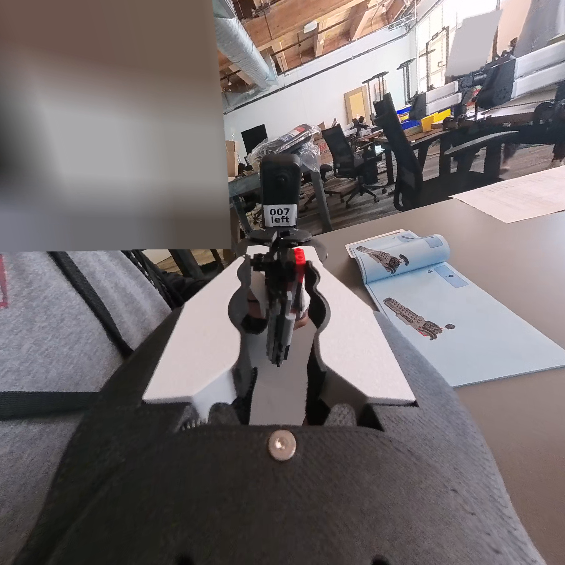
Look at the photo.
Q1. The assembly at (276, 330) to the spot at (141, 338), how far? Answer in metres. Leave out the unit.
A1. 0.173

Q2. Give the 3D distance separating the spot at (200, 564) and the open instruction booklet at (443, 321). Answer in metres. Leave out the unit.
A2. 0.321

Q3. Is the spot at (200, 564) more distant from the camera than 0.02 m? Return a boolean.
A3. true

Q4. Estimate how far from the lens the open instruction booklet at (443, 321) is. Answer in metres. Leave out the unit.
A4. 0.283

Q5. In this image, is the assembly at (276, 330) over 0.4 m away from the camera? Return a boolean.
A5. false

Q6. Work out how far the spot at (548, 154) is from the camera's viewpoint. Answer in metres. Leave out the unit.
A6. 2.635

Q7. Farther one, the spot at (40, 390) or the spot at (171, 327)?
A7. spot at (40, 390)

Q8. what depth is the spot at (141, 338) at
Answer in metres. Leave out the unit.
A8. 0.260

